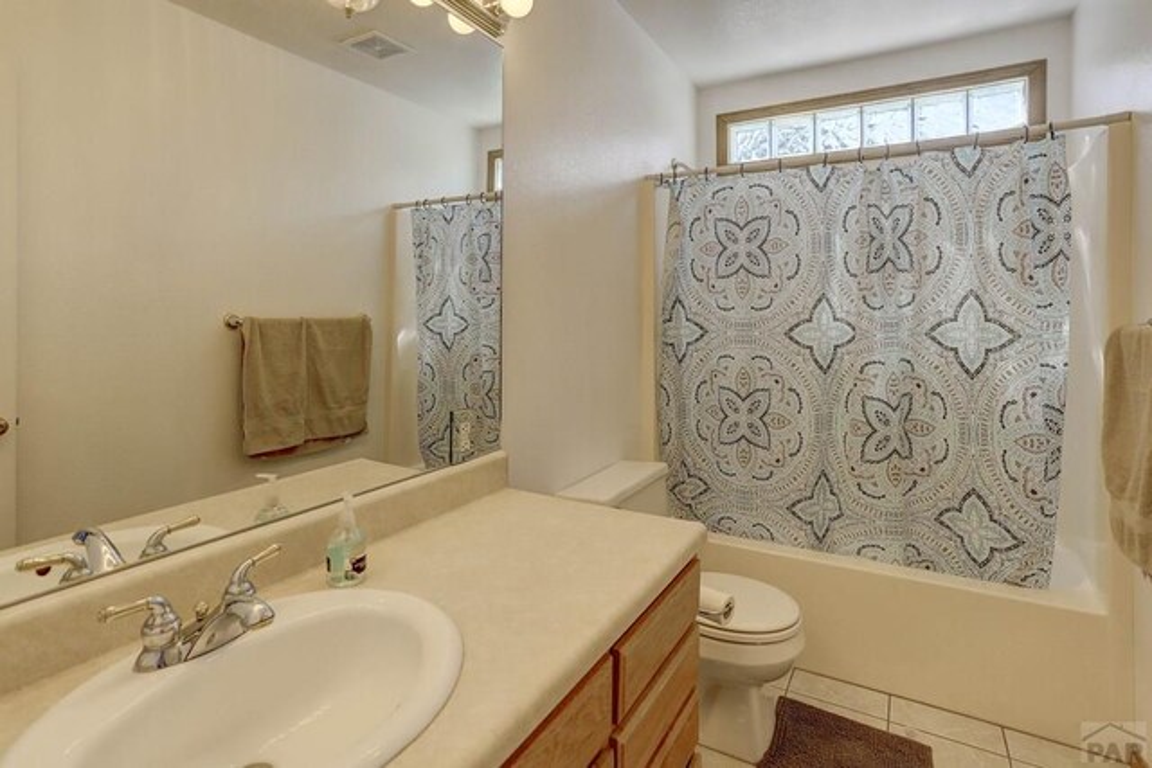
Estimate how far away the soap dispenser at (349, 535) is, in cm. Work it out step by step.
Edge pixels: (346, 495), (346, 586)
Physical size ≈ 15.5 cm
Apparent size = 586 − 495 = 91 px
Focal length ≈ 570 px
Distance from the camera = focal length × physical size ÷ apparent size = 570 × 15.5 ÷ 91 = 97.1 cm
